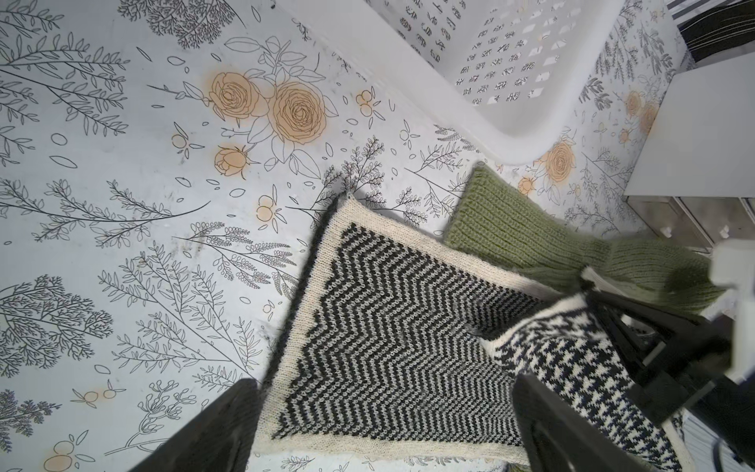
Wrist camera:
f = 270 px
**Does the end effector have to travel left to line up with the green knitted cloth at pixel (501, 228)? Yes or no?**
No

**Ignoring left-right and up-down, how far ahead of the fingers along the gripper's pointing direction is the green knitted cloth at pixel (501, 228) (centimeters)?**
18.4 cm

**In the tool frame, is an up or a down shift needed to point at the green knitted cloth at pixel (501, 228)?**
Down

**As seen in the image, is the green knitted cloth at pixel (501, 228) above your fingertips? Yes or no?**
Yes

